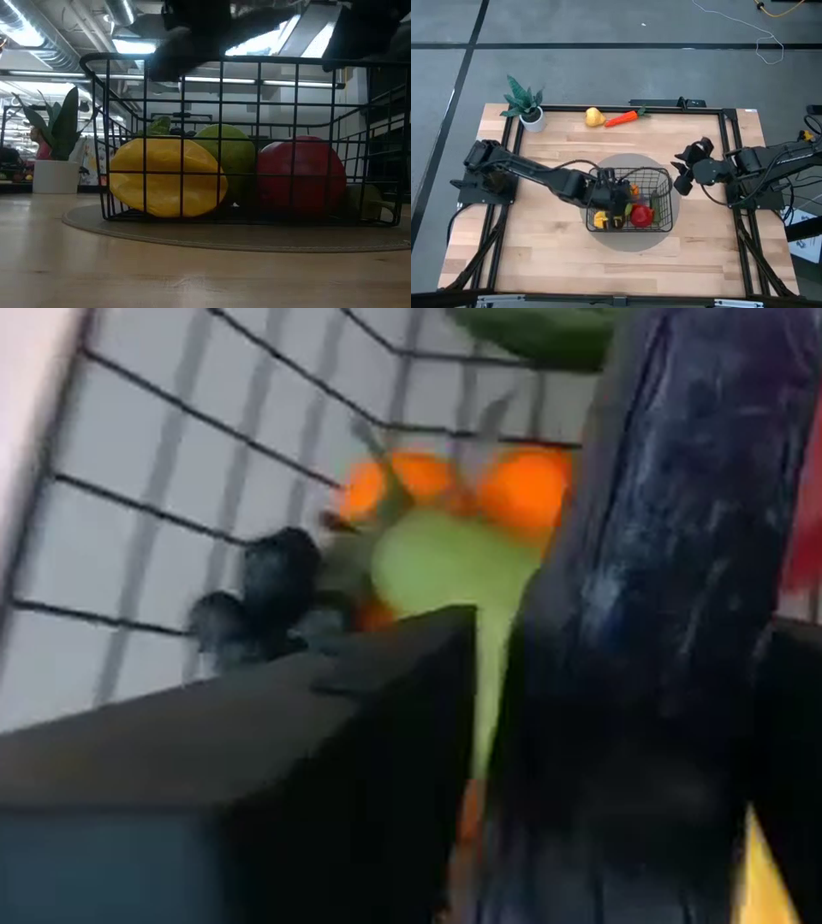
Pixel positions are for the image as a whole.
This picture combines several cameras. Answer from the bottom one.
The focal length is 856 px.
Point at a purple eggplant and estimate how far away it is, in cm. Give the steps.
Pixel: (715, 364)
Endpoints: (580, 477), (790, 514)
Apparent size = √((790 - 580)² + (514 - 477)²) = 213 px
Actual size ≈ 2.3 cm
Depth = focal length · actual size / apparent size = 856 · 2.3 / 213 = 9.2 cm
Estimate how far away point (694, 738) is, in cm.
9.0
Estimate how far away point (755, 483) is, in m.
0.090
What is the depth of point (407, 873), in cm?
7.4
